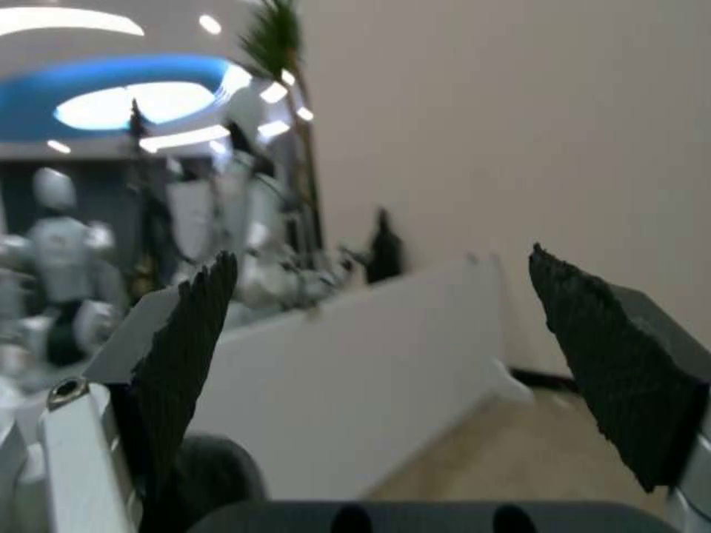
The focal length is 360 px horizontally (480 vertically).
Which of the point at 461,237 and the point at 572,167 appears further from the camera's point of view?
the point at 461,237

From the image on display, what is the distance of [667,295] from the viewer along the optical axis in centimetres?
105.5

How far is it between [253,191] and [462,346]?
0.82 meters

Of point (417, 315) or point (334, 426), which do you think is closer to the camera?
point (334, 426)

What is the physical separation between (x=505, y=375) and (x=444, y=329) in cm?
34.4

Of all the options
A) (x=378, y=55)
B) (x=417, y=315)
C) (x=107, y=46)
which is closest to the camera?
(x=417, y=315)

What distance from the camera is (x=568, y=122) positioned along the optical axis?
1201 millimetres

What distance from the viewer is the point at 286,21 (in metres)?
2.21

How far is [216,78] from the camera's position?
4.66m

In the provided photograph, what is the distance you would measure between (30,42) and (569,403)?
4999mm

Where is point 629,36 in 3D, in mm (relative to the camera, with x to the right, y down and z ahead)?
(802, -509, 1050)

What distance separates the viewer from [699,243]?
989 millimetres

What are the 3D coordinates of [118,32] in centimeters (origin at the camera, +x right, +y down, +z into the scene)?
(-251.8, -185.8, 376.5)

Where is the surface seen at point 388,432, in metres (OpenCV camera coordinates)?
(0.091, 0.354, 1.025)

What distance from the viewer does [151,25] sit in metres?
3.81

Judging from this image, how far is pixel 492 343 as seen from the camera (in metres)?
1.35

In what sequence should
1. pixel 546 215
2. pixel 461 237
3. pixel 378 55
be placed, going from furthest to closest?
pixel 378 55 > pixel 461 237 > pixel 546 215

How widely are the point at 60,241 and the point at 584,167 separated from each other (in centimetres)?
247.2

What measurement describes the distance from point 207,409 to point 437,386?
709mm

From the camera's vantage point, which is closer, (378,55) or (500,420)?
(500,420)

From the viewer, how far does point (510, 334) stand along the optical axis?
4.732 feet

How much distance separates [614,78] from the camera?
1090mm

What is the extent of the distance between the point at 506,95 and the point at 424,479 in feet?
3.48
